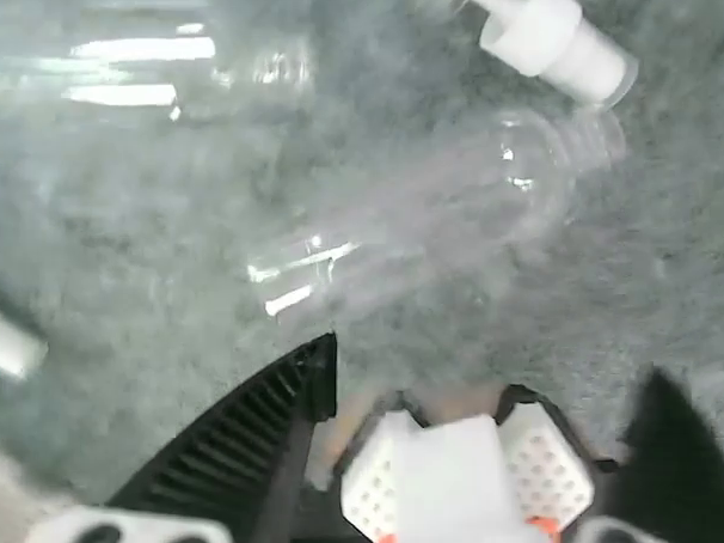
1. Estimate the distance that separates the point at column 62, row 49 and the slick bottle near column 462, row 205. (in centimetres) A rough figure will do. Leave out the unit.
13
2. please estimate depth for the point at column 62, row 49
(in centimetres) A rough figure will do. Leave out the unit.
16
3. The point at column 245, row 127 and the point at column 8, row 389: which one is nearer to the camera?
point at column 245, row 127
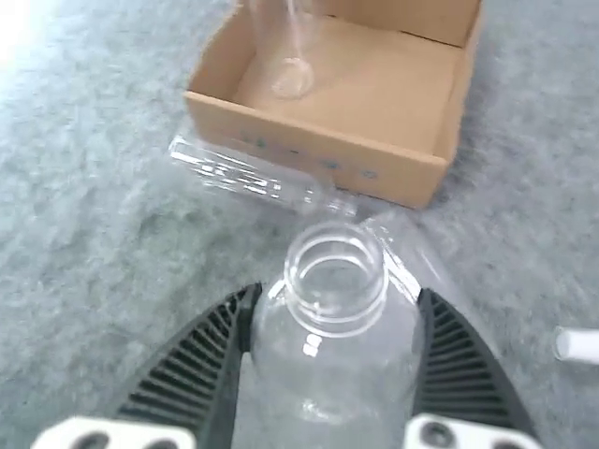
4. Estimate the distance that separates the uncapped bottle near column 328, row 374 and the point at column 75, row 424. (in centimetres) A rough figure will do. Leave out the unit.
6
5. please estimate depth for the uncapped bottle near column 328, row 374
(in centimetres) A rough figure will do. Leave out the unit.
11
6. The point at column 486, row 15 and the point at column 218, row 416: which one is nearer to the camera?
point at column 218, row 416
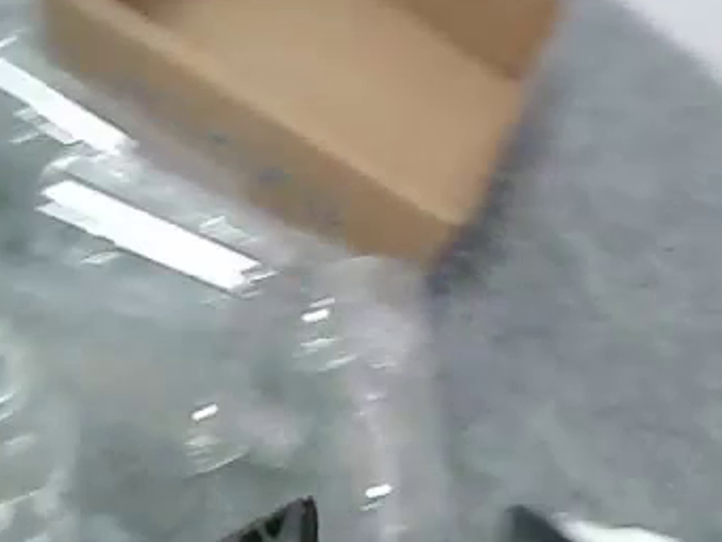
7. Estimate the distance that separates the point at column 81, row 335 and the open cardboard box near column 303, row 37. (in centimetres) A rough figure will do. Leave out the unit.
20
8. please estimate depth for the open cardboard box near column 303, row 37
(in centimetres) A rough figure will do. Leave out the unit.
45
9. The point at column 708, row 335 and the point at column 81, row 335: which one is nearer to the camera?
point at column 81, row 335
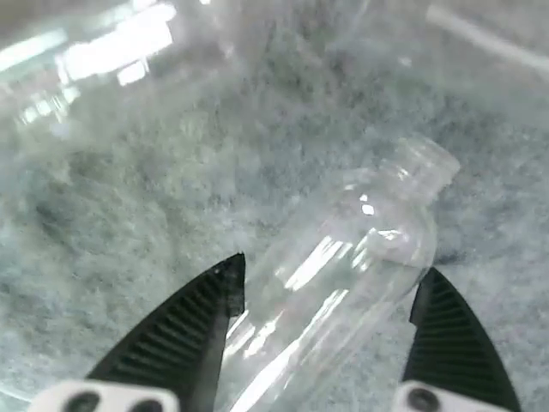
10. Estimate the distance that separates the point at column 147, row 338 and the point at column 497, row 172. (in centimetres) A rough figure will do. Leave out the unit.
12
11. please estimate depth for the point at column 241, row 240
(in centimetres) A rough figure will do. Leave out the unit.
15
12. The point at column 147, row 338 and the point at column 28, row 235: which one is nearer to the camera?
point at column 147, row 338
